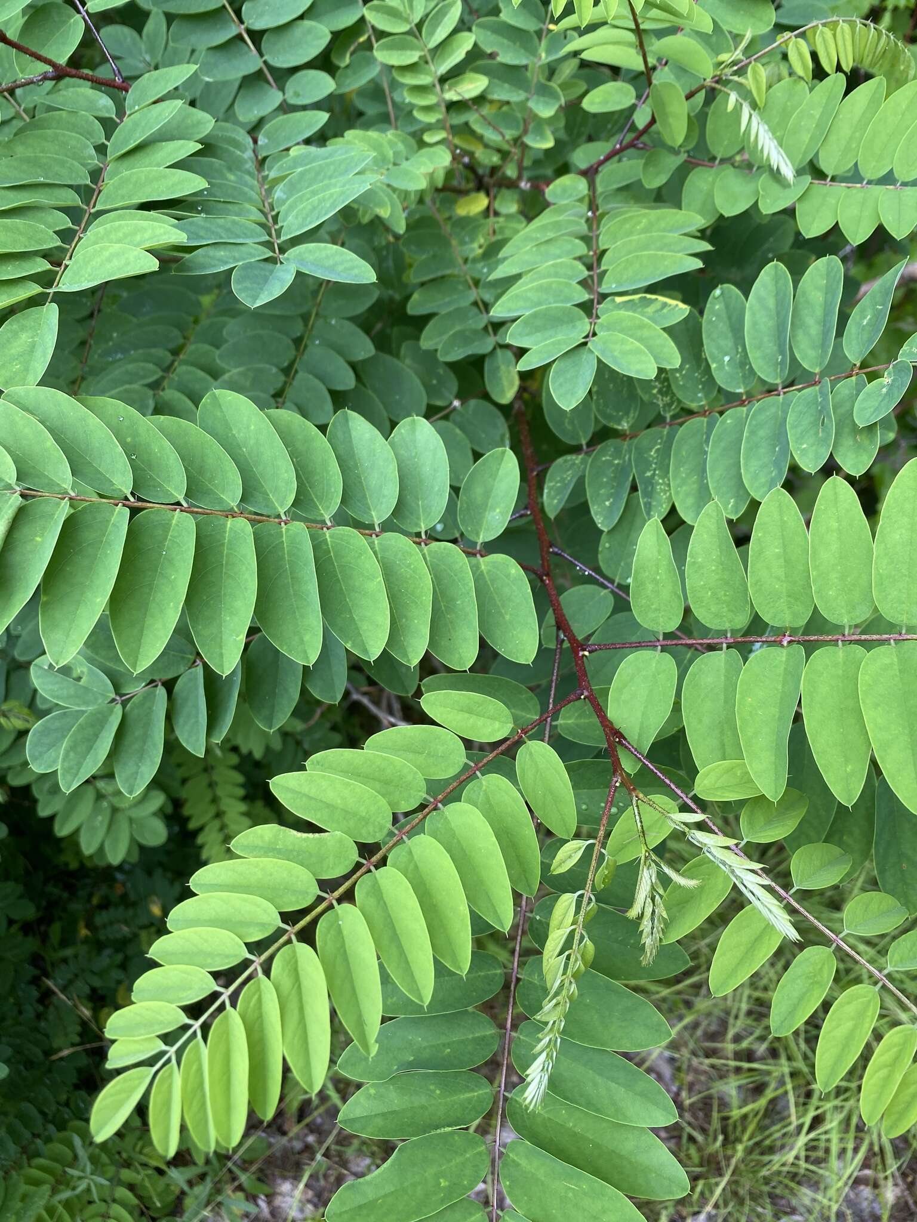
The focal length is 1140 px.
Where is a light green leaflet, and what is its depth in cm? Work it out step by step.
Pixel: (768, 713)
Edge pixels: (763, 792), (773, 647)
Size in pixels = √((773 - 763)² + (792 - 647)²) = 145 px
Physical size ≈ 4.0 cm
Distance = focal length · physical size / size in pixels = 1140 · 4.0 / 145 = 31.4 cm
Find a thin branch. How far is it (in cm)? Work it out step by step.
Pixel: (359, 875)
Edge pixels: (157, 1062), (578, 692)
Size in pixels = √((578 - 157)² + (1062 - 692)²) = 560 px
Physical size ≈ 14.8 cm
Distance = focal length · physical size / size in pixels = 1140 · 14.8 / 560 = 30.1 cm
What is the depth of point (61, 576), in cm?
31.2
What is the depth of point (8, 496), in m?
0.305
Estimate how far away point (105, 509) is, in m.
0.321
